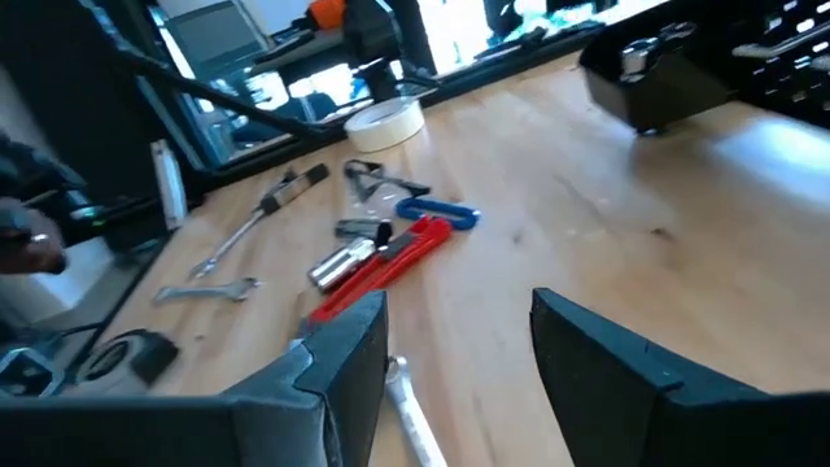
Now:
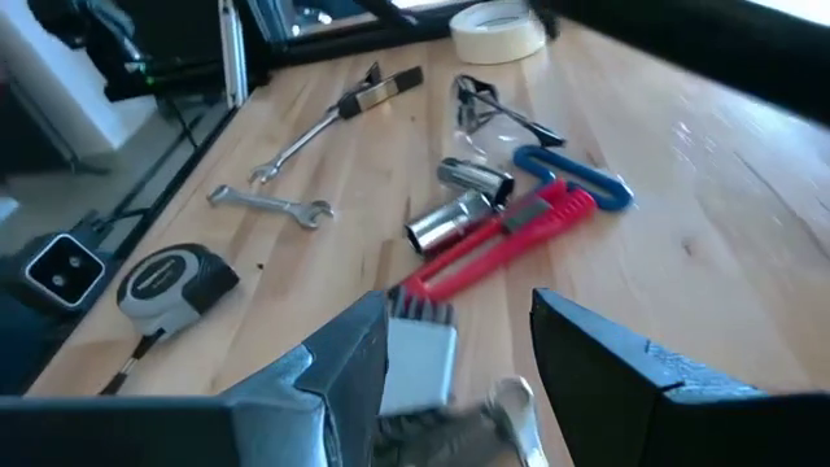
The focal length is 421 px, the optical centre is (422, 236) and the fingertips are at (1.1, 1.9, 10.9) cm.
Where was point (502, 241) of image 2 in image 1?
[384, 269]
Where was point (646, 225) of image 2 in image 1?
[488, 232]
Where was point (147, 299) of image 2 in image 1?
[97, 378]
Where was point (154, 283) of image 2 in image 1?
[104, 366]
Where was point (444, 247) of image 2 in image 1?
[340, 283]
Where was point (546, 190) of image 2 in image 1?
[416, 225]
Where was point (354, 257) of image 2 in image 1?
[275, 311]
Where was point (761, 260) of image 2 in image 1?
[563, 235]
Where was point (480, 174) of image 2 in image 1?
[366, 225]
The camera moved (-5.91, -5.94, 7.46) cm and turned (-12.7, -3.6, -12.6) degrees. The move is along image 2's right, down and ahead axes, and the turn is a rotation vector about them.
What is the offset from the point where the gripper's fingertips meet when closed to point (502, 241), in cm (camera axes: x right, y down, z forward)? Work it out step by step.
Same point in image 1: (384, 269)
Lens distortion: small
With the camera's turn undone = (384, 269) rotated by (12.7, 3.6, 12.6) degrees = (414, 170)
Shift in x = 414 - 502 = -88 px
Pixels from centre = 414 - 422 = -8 px
Depth = (focal length * move right - pixels from centre * move ahead) / shift = (421 * (-5.91) - (-8) * 7.46) / (-88) = (-2488.11 - (-59.68)) / (-88) = -2428.43 / (-88) = 27.6 cm
Right of the camera = (x - centre x) * depth / focal length = (502 - 422) * 27.6 / 421 = 5.2 cm
Down from the camera = (y - centre y) * depth / focal length = (241 - 236) * 27.6 / 421 = 0.3 cm
Offset = (right, down, depth) - fingertips = (5.2, 0.3, 27.6) - (1.1, 1.9, 10.9) = (4.1, -1.6, 16.7) cm
Between the fingers? no
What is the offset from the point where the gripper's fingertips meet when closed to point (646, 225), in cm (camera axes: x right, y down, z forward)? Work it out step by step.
Same point in image 1: (488, 232)
Lens distortion: small
With the camera's turn undone = (488, 232) rotated by (12.7, 3.6, 12.6) degrees = (527, 155)
Shift in x = 527 - 646 = -119 px
Pixels from centre = 527 - 422 = 105 px
Depth = (focal length * move right - pixels from centre * move ahead) / shift = (421 * (-5.91) - 105 * 7.46) / (-119) = (-2488.11 - 783.3) / (-119) = -3271.41 / (-119) = 27.5 cm
Right of the camera = (x - centre x) * depth / focal length = (646 - 422) * 27.5 / 421 = 14.6 cm
Down from the camera = (y - centre y) * depth / focal length = (225 - 236) * 27.5 / 421 = -0.7 cm
Offset = (right, down, depth) - fingertips = (14.6, -0.7, 27.5) - (1.1, 1.9, 10.9) = (13.5, -2.6, 16.6) cm
Between the fingers? no
